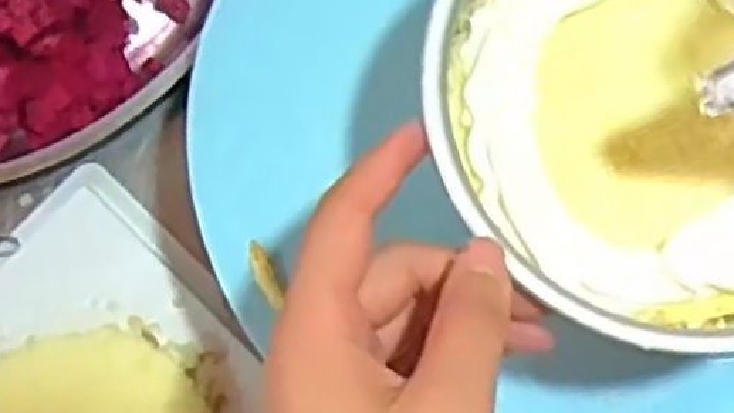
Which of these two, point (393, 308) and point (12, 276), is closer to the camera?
point (393, 308)

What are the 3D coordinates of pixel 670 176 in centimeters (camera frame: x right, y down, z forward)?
(10.6, -1.1, 40.8)

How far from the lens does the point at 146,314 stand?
56.4 cm

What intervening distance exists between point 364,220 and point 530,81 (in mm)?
94

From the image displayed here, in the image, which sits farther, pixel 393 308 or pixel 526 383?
pixel 526 383

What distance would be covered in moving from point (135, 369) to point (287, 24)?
189mm

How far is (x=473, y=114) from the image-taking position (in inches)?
15.34

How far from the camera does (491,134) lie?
0.389 metres

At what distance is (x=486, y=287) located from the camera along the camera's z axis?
13.18 inches

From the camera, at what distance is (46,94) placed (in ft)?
1.853

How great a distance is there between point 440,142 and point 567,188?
0.061m

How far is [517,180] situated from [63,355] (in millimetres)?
265

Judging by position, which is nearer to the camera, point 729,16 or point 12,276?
point 729,16

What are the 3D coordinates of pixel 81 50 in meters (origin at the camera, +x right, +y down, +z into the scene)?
(-0.148, -0.081, 0.563)

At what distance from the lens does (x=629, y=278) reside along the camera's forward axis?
390 millimetres

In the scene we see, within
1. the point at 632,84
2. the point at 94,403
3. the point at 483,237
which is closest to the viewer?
the point at 483,237

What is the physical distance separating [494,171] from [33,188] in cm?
29.7

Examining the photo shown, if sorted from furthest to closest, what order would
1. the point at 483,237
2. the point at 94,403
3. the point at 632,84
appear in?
1. the point at 94,403
2. the point at 632,84
3. the point at 483,237

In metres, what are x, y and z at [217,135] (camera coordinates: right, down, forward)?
(-0.062, -0.030, 0.460)

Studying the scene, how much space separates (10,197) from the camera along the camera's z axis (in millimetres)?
585

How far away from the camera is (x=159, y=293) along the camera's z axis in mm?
565

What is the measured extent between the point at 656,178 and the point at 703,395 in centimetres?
9.9

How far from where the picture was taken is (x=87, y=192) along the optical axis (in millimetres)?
571
